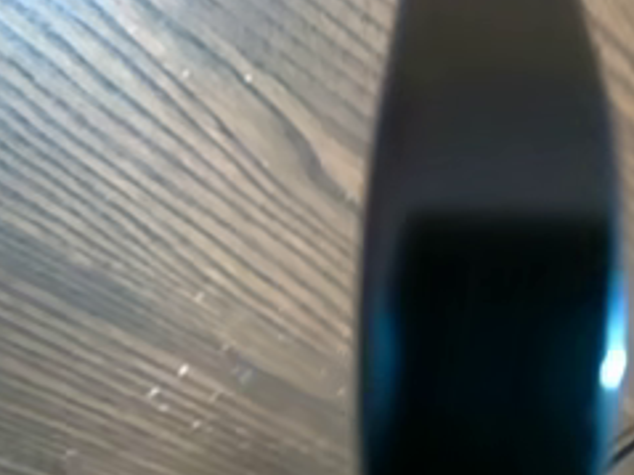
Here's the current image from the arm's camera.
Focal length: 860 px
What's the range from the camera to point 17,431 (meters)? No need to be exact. 0.24 meters.
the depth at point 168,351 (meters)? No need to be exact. 0.26 meters.
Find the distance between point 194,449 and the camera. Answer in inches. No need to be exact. 11 inches.
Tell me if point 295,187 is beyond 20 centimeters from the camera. Yes.
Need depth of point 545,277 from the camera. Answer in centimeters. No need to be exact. 4 centimeters.
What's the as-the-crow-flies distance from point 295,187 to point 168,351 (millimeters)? 62 millimeters.
